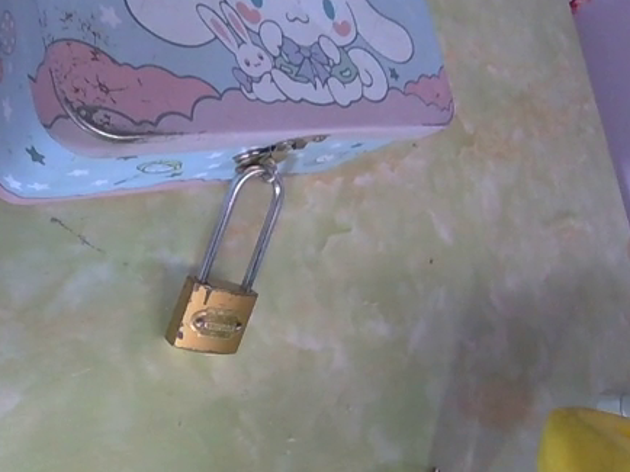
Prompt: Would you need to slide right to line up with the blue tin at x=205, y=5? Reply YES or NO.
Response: NO.

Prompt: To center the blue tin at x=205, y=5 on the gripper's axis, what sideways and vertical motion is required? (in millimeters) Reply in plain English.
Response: To line the gripper up with the blue tin at x=205, y=5 in its own frame, it should move 15 mm left and 47 mm up.

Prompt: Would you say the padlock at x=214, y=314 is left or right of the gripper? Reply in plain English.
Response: Relative to the gripper, the padlock at x=214, y=314 is on the left.

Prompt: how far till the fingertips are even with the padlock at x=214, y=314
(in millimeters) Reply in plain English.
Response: In the gripper's forward direction, the gap from the tips to the padlock at x=214, y=314 measures 99 mm.

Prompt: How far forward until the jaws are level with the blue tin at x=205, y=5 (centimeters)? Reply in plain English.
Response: Along the gripper's pointing direction, the blue tin at x=205, y=5 lies ahead of the fingertips by 10.6 cm.

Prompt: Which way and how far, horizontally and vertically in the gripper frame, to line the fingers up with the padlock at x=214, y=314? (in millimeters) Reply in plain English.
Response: Aligning the claw with the padlock at x=214, y=314 in the end effector's frame takes 15 mm left and 60 mm down.

